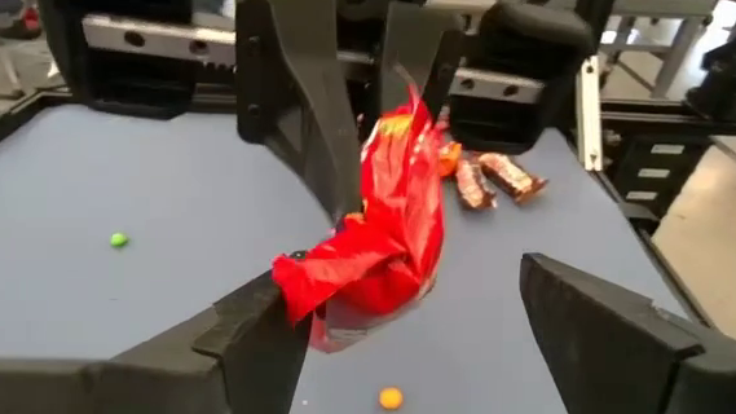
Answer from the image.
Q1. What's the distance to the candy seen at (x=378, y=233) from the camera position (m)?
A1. 0.090 m

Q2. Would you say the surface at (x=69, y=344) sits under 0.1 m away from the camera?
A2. no

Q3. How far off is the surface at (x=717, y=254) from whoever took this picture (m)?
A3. 1.607 m

